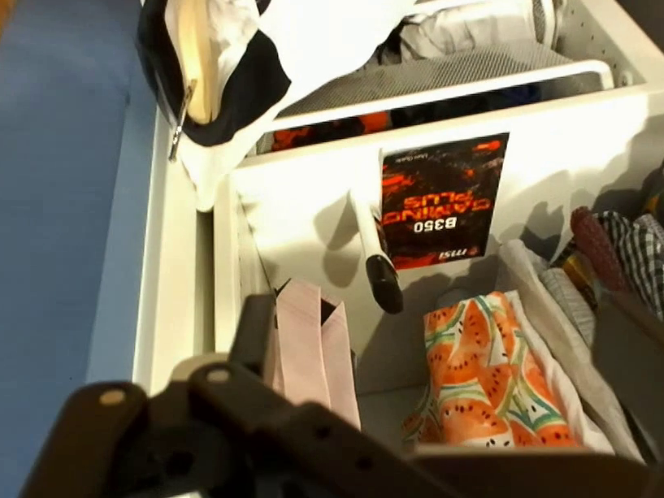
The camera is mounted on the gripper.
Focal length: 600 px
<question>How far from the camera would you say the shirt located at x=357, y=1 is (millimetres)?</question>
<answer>565mm.</answer>
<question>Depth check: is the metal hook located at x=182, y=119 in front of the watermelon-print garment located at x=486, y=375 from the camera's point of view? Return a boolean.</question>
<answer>True</answer>
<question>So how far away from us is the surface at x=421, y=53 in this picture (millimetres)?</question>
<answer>848mm.</answer>
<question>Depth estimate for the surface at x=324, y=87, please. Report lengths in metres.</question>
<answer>0.74m.</answer>
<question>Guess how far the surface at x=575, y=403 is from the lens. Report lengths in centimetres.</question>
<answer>58cm.</answer>
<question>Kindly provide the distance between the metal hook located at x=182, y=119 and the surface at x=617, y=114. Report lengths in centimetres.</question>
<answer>46cm.</answer>
